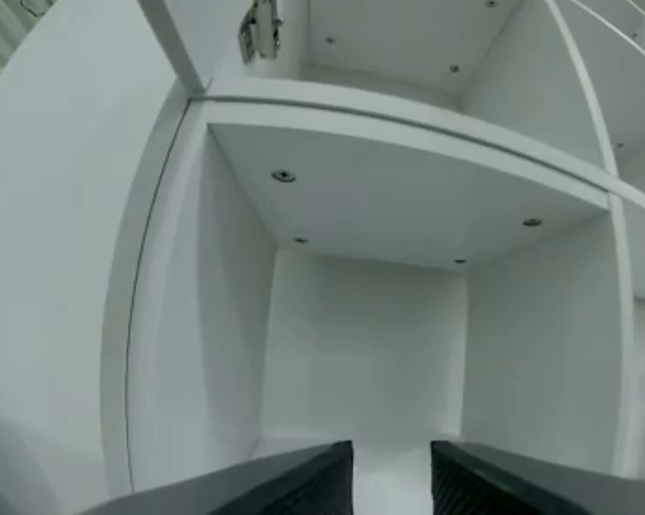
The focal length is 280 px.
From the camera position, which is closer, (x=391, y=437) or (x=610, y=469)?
(x=610, y=469)

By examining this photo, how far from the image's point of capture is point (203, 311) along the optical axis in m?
0.163

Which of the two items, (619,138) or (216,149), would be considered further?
(619,138)

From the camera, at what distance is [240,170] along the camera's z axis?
17.6cm

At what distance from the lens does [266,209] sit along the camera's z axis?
23.4cm

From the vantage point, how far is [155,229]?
0.126m

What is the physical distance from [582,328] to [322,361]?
269mm

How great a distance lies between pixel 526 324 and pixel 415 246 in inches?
5.21

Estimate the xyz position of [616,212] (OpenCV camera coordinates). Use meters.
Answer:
(0.194, -0.040, 0.126)

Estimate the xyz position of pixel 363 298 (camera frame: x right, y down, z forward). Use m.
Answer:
(0.049, 0.050, 0.337)

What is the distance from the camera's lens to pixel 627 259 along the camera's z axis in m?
0.118

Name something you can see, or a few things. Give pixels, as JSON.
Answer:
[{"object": "white pack", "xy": [389, 480]}]

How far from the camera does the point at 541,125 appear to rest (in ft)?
0.695

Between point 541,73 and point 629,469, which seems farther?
point 629,469

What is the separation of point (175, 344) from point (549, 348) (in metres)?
0.254

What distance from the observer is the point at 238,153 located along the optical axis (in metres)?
0.160

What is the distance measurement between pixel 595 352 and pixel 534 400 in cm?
7.6

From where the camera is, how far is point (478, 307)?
11.54 inches
